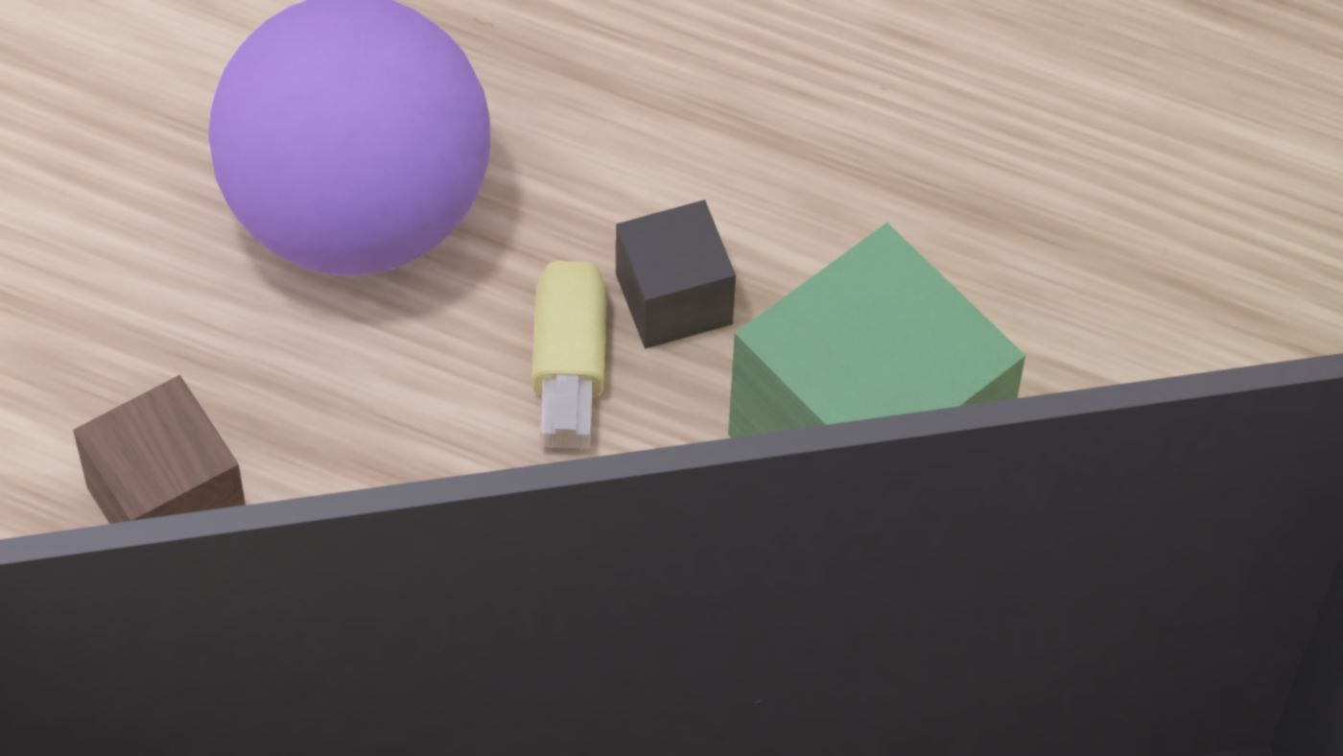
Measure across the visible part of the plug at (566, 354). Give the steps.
Real span ≈ 1.7 cm
Edge pixels: (534, 353), (603, 356)
Span in the image = √((603 - 534)² + (356 - 353)²) = 69 px
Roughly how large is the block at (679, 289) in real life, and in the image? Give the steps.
Real span ≈ 3.1 cm
Edge pixels: (658, 212), (692, 335)
Span in the image = √((692 - 658)² + (335 - 212)²) = 128 px
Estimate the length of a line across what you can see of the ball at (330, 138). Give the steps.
Real span ≈ 6.5 cm
Edge pixels: (208, 138), (489, 138)
Span in the image = 489 - 208 = 281 px
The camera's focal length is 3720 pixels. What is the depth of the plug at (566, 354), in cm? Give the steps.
Depth = focal length × real span / span in the image = 3720 × 1.7 / 69 = 91.7 cm
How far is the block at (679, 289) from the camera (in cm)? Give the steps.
Depth = focal length × real span / span in the image = 3720 × 3.1 / 128 = 90.1 cm
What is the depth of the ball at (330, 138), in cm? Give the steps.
Depth = focal length × real span / span in the image = 3720 × 6.5 / 281 = 86.0 cm
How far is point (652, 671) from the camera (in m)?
0.753
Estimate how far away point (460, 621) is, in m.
0.719
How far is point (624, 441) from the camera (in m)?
0.880
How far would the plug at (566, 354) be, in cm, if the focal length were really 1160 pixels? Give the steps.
Depth = focal length × real span / span in the image = 1160 × 1.7 / 69 = 28.6 cm
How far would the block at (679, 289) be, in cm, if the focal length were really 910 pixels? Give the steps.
Depth = focal length × real span / span in the image = 910 × 3.1 / 128 = 22.0 cm
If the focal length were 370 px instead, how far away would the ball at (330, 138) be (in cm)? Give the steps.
Depth = focal length × real span / span in the image = 370 × 6.5 / 281 = 8.6 cm
